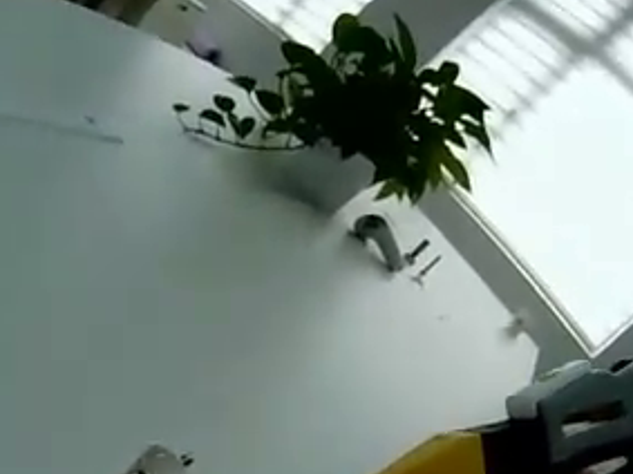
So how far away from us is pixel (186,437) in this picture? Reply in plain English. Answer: Estimated at 0.260m.
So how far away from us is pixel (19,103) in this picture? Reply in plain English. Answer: Estimated at 0.411m.
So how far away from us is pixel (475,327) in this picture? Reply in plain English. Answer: Estimated at 1.082m.
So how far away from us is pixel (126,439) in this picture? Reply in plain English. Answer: Estimated at 0.228m.
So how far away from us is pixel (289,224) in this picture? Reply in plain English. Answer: Estimated at 0.680m.
